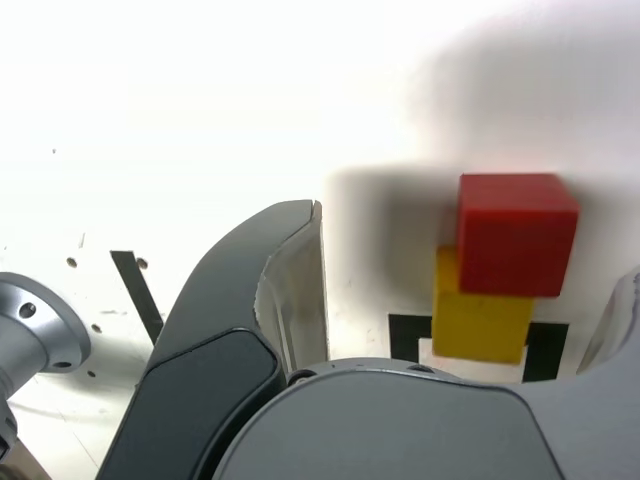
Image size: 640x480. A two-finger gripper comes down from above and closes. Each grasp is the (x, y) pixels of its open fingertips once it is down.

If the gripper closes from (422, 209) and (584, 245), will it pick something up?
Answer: Yes

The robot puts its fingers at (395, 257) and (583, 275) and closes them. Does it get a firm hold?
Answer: Yes

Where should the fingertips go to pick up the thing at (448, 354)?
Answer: [[398, 261], [595, 241]]

